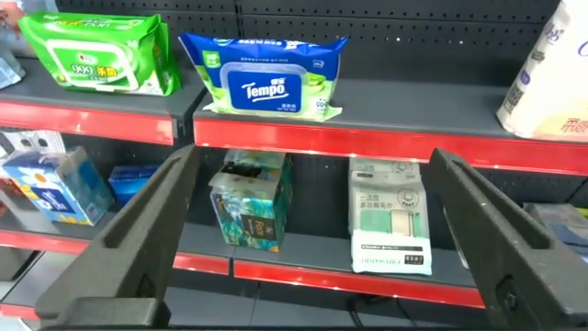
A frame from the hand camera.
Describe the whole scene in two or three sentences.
A gripper with two dark fingers is facing a dark store-style shelf with red strips along its edges. Packs of wipes sit on the upper shelf, and boxes and packaged goods stand on the shelf below. The back panel is dark, and part of it is perforated with small holes.

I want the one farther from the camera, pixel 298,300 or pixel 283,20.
pixel 298,300

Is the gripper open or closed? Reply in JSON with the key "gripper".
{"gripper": "open"}

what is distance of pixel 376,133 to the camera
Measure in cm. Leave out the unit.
41.1

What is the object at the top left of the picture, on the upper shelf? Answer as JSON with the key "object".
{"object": "green pack of wipes"}

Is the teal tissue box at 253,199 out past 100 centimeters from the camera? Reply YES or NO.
NO

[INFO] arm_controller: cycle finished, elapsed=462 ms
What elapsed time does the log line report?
The log line reports an elapsed time of 462 ms.

